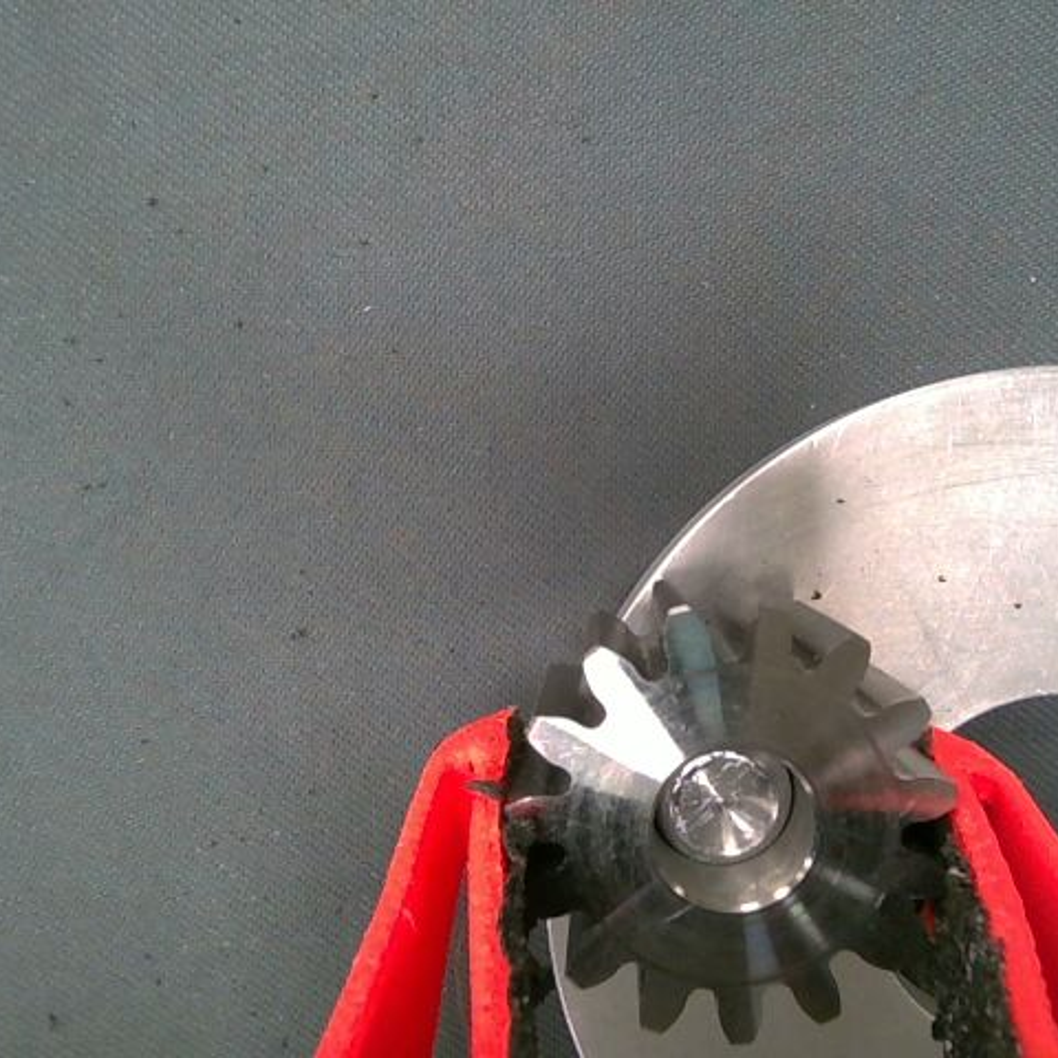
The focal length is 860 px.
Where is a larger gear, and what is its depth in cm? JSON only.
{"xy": [721, 805], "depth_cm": 7.9}
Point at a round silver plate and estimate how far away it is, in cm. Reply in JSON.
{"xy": [1050, 530], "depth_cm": 11.0}
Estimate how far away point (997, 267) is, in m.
0.121
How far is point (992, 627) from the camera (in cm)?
11.3
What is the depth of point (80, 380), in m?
0.115
